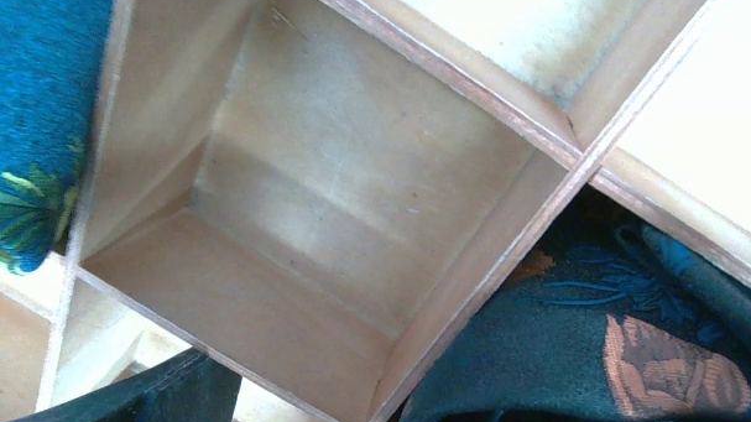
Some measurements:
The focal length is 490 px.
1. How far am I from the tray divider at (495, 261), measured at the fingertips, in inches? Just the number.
2.6
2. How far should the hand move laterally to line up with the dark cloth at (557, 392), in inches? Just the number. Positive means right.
+1.2
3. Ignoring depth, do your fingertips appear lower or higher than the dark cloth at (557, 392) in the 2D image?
higher
